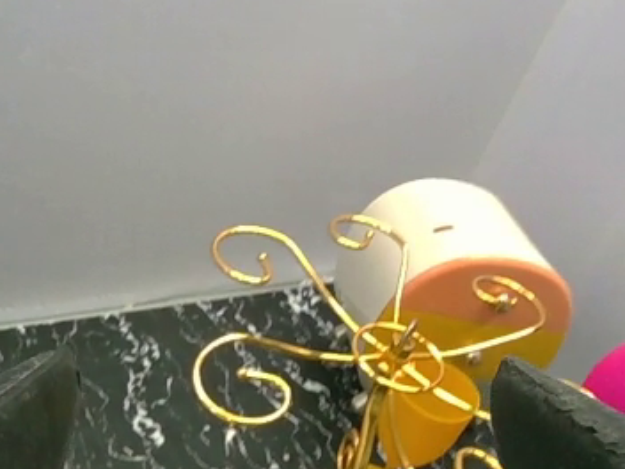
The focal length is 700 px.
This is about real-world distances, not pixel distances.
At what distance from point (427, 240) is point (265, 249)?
28.8 cm

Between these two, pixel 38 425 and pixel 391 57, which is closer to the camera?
pixel 38 425

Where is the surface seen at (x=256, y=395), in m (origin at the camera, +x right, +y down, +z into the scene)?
(-0.065, 0.185, 0.791)

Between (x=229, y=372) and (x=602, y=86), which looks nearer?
(x=229, y=372)

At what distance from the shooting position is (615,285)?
904mm

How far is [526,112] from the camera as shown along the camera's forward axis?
101.5 centimetres

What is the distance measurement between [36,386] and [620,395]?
50.5 centimetres

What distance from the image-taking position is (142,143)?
0.764m

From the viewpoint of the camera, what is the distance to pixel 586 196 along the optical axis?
0.935 m

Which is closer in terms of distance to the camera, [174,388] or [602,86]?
[174,388]

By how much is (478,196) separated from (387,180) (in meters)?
0.217

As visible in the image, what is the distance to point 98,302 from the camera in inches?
32.67

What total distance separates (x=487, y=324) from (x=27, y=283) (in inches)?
20.13

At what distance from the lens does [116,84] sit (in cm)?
70.8

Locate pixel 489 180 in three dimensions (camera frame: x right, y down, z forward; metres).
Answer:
(0.268, -0.081, 1.076)

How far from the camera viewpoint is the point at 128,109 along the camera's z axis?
0.730 meters

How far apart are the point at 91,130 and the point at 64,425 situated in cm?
62.4

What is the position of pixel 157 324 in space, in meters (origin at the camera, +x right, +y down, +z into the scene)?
(-0.189, 0.109, 0.836)

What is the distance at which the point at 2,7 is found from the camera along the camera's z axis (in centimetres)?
60.7

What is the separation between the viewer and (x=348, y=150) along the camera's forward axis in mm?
943

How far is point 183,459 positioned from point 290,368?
0.202m

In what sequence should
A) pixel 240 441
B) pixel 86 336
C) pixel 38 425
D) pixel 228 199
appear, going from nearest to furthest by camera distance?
pixel 38 425
pixel 240 441
pixel 86 336
pixel 228 199

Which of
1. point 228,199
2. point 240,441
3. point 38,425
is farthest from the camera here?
point 228,199
